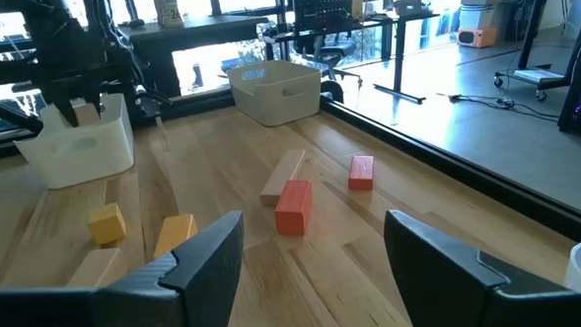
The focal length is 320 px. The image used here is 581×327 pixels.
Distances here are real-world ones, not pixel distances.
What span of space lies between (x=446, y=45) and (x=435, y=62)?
112.9 centimetres

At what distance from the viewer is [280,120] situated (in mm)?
605

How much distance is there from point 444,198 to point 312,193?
0.502 ft

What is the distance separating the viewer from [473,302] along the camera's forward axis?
0.063 metres

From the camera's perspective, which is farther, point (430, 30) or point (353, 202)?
point (430, 30)

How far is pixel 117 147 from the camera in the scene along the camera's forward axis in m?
0.473

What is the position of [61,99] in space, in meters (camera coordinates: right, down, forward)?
(-0.330, -0.092, 0.455)

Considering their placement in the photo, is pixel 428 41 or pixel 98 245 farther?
pixel 428 41

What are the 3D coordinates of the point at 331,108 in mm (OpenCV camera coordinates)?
(82, -110, 641)

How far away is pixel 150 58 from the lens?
1.002 metres

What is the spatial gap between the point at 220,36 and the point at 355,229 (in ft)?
3.114

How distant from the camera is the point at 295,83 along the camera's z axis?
0.588 meters

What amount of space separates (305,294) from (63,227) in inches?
12.16

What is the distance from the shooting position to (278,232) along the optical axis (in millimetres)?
337

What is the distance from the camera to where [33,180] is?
0.497 m

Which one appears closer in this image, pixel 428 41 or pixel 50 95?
pixel 50 95

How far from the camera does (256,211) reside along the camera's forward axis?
37.7 cm
